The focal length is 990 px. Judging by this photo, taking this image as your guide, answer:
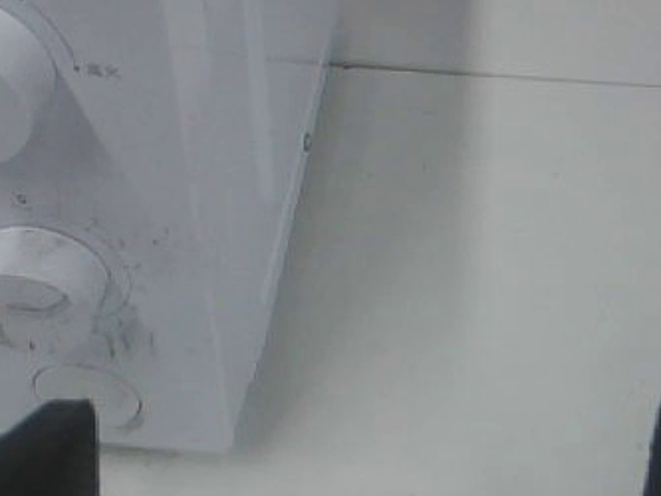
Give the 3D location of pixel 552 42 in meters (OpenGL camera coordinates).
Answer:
(0.123, 0.114, -0.543)

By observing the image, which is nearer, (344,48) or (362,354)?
(362,354)

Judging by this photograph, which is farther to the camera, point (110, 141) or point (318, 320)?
point (318, 320)

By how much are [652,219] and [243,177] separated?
0.221 meters

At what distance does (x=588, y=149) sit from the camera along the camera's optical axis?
483 mm

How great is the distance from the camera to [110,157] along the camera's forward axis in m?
0.255

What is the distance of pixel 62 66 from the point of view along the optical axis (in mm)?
235

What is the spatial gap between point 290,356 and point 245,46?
0.476 feet

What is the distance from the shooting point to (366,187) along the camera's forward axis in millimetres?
468

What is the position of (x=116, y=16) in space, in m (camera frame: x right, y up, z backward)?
(-0.048, 0.052, -0.223)

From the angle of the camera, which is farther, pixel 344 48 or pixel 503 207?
pixel 344 48

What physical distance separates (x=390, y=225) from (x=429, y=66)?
0.399 feet

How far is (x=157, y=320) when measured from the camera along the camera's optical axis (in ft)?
0.991

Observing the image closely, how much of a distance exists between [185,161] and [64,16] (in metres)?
0.047

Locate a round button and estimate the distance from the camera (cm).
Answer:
[114, 393], 33.4 cm

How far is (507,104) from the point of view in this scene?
1.663 ft

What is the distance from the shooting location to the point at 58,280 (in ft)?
0.889

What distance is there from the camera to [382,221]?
453 millimetres
